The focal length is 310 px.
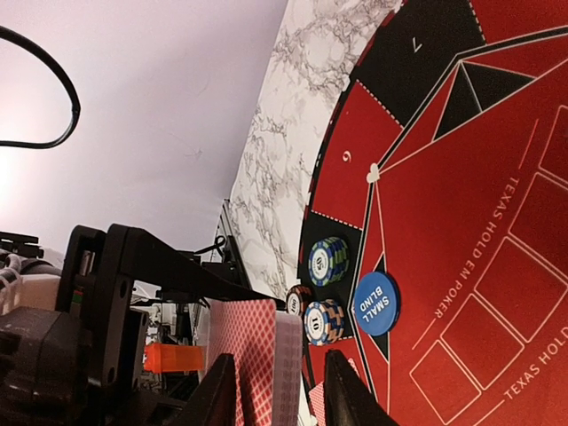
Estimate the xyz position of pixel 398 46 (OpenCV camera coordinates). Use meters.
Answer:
(0.100, -0.136, 0.216)

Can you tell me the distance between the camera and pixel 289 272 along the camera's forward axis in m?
0.359

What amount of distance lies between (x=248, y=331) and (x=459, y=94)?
0.182 m

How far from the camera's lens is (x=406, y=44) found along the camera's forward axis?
20.7 cm

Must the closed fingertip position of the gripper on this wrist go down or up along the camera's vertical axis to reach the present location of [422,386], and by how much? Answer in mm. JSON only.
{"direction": "down", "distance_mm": 62}

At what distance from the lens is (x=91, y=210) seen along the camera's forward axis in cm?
63.3

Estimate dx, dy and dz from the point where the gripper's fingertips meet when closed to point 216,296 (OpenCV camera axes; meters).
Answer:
(-0.028, -0.014, 0.036)

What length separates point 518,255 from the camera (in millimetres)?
120

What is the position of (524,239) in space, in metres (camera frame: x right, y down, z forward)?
(0.124, 0.014, 0.118)

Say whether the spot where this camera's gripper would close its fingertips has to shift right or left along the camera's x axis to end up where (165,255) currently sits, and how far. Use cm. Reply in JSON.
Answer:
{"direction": "left", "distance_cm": 4.8}

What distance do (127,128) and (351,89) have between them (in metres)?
0.474

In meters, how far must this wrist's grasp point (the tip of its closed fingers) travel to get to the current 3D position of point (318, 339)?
0.174

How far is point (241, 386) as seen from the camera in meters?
0.094

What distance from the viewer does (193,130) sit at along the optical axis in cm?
60.1

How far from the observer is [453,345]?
5.79 inches

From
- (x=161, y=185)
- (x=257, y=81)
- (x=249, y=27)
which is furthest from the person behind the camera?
(x=161, y=185)

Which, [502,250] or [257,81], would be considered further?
[257,81]

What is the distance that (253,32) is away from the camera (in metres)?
0.518

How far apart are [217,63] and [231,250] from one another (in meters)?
0.362

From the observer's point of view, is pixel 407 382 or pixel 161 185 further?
pixel 161 185

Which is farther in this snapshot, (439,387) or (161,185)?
(161,185)

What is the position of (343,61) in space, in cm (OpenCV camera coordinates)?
(7.2, -15.9, 29.6)

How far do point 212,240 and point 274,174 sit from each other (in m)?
0.385

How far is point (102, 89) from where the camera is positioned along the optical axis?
19.66 inches

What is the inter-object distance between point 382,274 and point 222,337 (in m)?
0.132

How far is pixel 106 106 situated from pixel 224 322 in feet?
1.856

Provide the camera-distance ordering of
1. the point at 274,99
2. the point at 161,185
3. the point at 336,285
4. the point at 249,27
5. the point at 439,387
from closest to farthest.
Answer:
the point at 439,387 → the point at 336,285 → the point at 274,99 → the point at 249,27 → the point at 161,185
